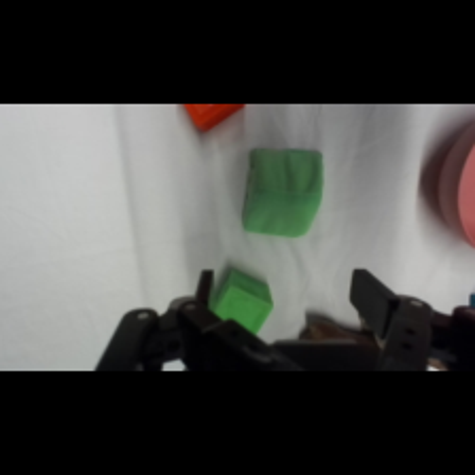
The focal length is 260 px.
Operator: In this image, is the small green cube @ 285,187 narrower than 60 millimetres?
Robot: Nope.
